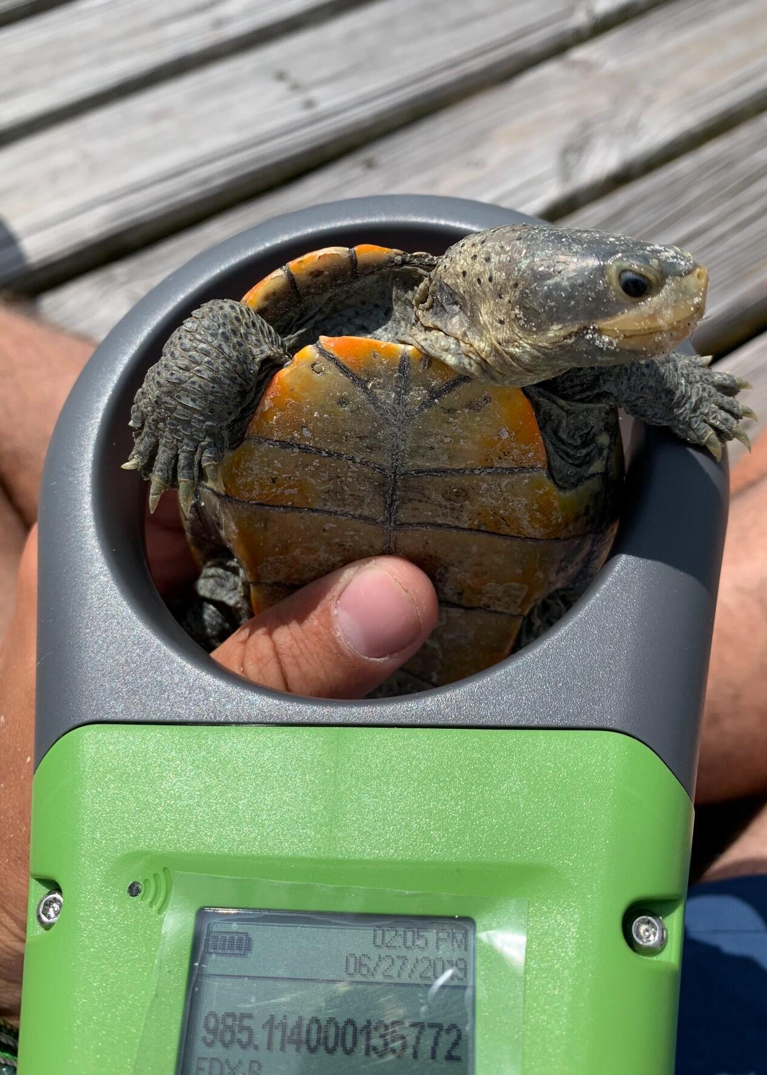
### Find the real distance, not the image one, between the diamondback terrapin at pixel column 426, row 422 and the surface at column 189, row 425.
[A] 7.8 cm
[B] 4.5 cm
[B] 4.5 cm

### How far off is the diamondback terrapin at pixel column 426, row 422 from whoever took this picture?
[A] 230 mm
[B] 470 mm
[A] 230 mm

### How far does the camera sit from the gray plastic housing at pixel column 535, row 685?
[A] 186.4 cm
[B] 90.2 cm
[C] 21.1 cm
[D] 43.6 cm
[C] 21.1 cm

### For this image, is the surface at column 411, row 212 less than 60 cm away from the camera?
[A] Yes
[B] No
[A] Yes

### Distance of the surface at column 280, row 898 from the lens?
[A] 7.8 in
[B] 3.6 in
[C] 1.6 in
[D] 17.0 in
[A] 7.8 in

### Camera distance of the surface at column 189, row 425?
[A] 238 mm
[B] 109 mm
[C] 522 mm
[A] 238 mm

